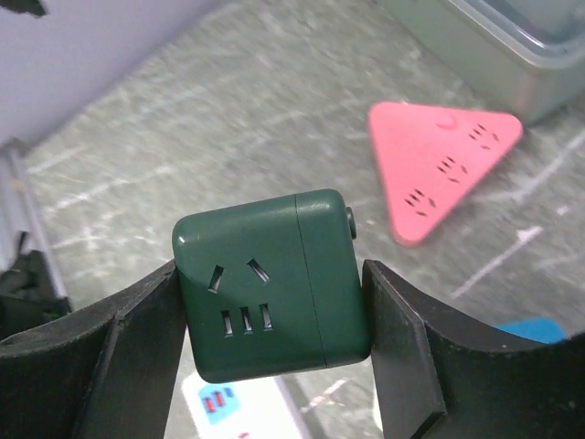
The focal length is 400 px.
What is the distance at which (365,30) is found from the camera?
47.7cm

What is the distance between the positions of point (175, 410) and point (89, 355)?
0.348 meters

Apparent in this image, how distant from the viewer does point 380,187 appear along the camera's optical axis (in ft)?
1.311

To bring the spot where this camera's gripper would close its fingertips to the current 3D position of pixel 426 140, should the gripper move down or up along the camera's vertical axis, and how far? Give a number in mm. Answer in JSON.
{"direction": "up", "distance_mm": 90}

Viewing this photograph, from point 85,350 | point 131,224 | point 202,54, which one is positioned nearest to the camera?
point 85,350

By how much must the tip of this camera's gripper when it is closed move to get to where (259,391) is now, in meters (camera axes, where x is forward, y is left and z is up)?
(0.183, 0.023, -0.126)

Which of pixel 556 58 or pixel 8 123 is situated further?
pixel 8 123

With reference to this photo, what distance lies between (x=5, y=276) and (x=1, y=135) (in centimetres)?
21.8

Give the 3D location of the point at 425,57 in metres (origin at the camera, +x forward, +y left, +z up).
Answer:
(0.439, -0.149, 0.181)

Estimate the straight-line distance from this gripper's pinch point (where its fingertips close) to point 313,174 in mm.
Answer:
287

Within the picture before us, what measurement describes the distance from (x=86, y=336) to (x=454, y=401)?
0.224 ft

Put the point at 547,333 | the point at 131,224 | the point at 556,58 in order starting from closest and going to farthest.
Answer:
the point at 556,58
the point at 547,333
the point at 131,224

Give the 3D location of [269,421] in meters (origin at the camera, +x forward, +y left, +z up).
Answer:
(0.322, 0.019, -0.164)

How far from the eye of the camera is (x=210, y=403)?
340 millimetres

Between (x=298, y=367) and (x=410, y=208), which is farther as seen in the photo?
(x=410, y=208)

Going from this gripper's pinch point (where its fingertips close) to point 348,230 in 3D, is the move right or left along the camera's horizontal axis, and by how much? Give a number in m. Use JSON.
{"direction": "right", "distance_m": 0.022}

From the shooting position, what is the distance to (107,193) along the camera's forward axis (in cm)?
50.4

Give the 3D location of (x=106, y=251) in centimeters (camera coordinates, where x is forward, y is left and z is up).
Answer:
(47.1, 22.1, -3.7)

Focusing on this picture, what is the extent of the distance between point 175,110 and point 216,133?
0.080 meters

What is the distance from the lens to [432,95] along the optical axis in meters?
0.420

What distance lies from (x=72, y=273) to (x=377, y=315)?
1.503ft

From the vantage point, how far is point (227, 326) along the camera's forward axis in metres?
0.122

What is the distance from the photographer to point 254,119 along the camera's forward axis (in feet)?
1.568

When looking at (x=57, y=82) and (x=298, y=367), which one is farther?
(x=57, y=82)

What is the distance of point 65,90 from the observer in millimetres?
568

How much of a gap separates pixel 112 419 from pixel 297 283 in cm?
5.8

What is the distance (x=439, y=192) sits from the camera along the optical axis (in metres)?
0.347
